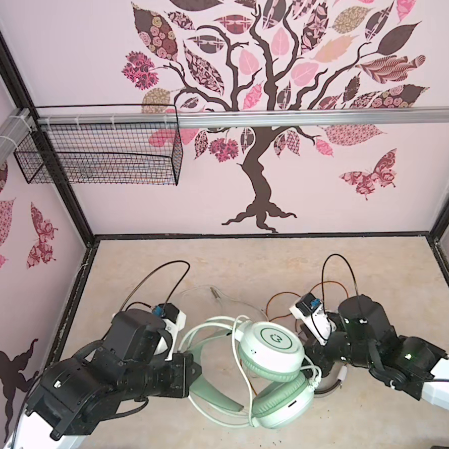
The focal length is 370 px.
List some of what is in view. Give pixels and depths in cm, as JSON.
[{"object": "black wire basket", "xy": [139, 154], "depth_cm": 80.7}]
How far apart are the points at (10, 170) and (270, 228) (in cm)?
75.7
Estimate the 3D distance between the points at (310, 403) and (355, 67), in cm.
77.0
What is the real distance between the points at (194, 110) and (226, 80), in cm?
11.4
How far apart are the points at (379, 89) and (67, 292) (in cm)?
106.3
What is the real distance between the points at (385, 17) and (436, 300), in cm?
74.1
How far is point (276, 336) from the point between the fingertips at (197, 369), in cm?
19.0
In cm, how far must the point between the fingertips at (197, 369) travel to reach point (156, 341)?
19.6
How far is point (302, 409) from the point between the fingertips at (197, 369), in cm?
21.8
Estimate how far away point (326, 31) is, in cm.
80.5
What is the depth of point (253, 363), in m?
0.52
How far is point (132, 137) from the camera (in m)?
0.94
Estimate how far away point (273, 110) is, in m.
0.95
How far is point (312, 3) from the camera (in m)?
0.77
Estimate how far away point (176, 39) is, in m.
0.81
